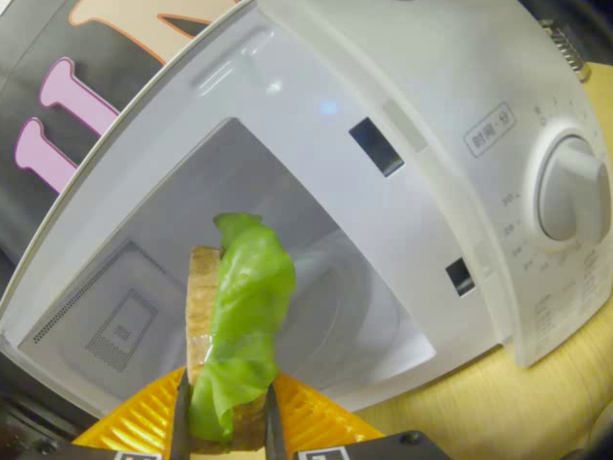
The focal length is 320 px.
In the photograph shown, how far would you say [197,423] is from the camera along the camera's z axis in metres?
0.087

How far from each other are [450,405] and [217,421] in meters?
0.186

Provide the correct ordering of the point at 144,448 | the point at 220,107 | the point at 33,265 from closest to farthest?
the point at 144,448 < the point at 220,107 < the point at 33,265

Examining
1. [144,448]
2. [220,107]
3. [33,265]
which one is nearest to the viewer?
[144,448]

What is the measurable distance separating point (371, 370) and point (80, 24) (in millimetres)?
688

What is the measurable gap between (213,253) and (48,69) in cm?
59.9

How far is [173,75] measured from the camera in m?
0.089

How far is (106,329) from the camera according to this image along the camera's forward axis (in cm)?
26.5

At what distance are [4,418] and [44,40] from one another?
695 mm

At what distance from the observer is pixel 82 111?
40.9 cm

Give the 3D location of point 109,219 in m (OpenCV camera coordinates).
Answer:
(-0.080, -0.006, 0.110)

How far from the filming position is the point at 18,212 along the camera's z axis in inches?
19.78

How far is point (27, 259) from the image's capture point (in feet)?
0.385

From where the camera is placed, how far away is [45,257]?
0.382 feet

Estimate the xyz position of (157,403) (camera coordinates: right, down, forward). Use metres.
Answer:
(-0.050, 0.073, 0.087)

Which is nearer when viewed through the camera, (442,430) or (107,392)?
(442,430)

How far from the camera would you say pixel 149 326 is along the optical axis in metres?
0.332

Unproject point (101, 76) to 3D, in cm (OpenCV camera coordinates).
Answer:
(-32.4, -30.8, 38.2)

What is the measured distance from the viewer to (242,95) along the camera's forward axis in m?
0.095

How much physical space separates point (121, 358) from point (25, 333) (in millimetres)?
127

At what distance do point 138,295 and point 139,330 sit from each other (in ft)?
0.223

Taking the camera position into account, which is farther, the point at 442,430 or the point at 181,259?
the point at 181,259

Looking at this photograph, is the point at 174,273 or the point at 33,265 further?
the point at 174,273
